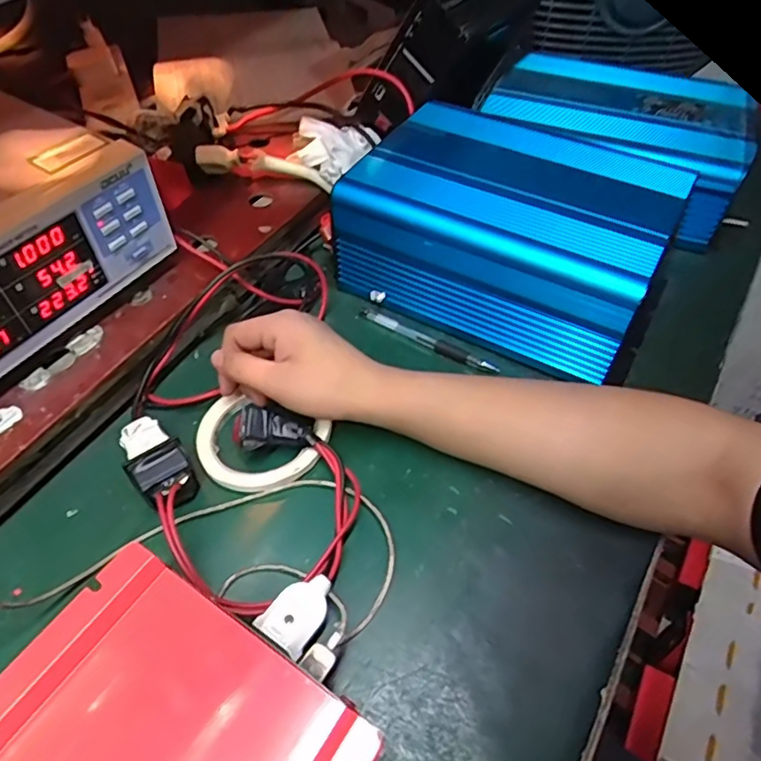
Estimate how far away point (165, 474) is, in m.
0.382
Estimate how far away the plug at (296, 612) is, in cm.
35.3
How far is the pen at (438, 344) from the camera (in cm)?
50.6
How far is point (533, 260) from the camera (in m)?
0.457
